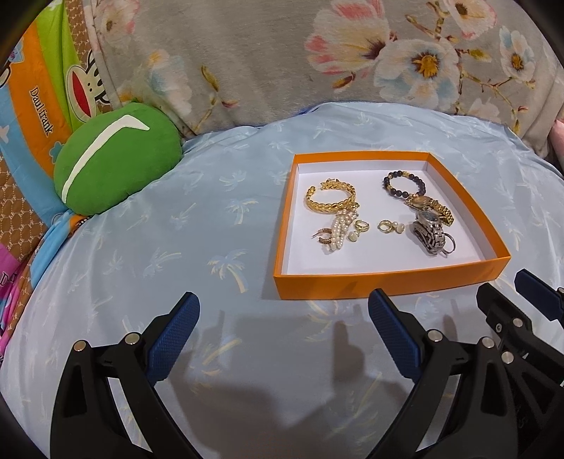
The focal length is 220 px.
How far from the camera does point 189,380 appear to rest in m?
0.12

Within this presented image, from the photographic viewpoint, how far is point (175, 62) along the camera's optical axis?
33.6 centimetres

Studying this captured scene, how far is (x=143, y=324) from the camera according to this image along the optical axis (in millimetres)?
154

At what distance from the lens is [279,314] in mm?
153

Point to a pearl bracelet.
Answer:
(339, 231)

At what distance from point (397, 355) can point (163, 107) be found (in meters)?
0.64

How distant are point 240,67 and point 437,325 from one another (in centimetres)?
52.0

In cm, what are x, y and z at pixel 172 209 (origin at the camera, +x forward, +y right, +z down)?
(29.7, -16.4, -3.0)

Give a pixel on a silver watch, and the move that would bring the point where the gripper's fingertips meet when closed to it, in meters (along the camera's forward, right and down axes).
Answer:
[428,231], offset (0.037, 0.135, -0.032)

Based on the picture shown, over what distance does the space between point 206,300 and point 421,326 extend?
0.526 feet

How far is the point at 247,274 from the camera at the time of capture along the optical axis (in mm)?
188

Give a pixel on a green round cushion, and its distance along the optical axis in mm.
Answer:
(116, 159), 356 mm

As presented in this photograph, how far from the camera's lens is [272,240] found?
217 millimetres

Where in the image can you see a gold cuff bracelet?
(331, 200)

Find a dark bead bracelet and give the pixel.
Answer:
(405, 184)

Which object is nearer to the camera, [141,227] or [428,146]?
[141,227]

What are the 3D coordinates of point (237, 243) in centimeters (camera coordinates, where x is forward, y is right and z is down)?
(22.1, -4.6, 1.4)

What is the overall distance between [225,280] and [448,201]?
275mm

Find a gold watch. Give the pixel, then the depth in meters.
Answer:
[430, 206], 0.197 meters

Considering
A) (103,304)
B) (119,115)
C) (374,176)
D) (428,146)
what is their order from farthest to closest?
(119,115) → (428,146) → (374,176) → (103,304)

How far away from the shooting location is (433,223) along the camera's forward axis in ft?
0.53

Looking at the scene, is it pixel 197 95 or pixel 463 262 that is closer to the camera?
pixel 463 262

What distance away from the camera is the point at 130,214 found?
1.037 feet
